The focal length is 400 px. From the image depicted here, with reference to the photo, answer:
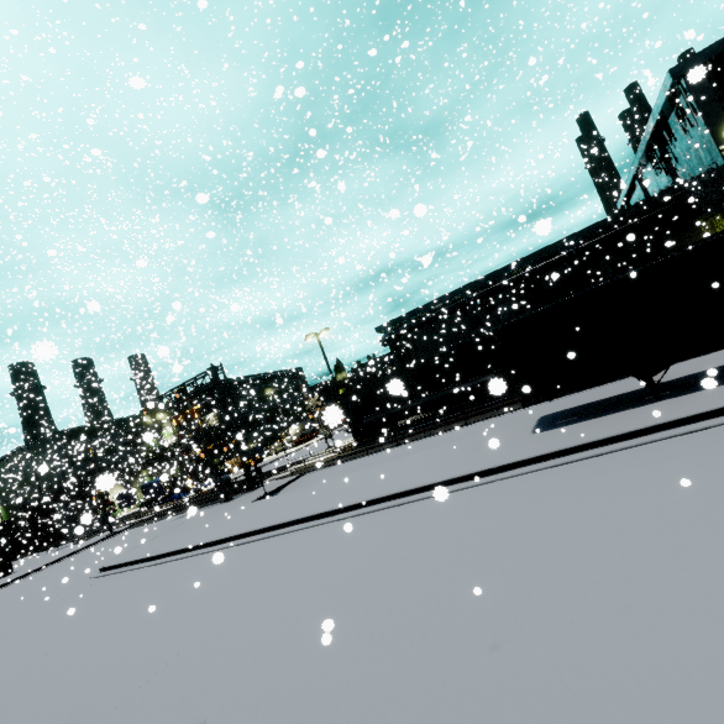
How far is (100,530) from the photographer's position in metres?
42.8

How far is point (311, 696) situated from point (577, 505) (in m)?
5.28

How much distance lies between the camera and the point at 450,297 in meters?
42.3

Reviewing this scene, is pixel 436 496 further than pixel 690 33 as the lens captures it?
No

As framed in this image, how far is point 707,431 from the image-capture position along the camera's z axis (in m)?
8.19

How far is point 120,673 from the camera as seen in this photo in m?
7.53

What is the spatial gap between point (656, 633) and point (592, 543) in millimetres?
2025

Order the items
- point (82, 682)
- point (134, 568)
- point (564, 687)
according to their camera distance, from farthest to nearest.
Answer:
point (134, 568), point (82, 682), point (564, 687)

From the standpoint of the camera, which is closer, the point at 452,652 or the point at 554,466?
the point at 452,652

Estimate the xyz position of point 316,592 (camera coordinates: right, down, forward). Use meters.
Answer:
(-0.87, 4.50, 7.74)

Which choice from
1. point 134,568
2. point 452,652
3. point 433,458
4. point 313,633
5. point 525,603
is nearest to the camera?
point 452,652

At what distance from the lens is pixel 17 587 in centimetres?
2517

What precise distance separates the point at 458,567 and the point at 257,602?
4523mm

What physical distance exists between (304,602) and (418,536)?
104 inches

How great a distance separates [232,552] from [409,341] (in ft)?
116

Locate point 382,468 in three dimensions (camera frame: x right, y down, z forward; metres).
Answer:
(0.88, 4.51, 16.58)

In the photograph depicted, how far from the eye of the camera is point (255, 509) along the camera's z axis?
18540mm

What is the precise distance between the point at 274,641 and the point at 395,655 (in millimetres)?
2512

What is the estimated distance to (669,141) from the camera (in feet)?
104

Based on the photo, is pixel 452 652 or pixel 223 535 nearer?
pixel 452 652

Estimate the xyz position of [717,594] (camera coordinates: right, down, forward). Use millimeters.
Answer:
(3662, 2405, 4008)

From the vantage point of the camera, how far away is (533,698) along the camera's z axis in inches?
144

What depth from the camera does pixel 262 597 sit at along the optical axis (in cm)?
854
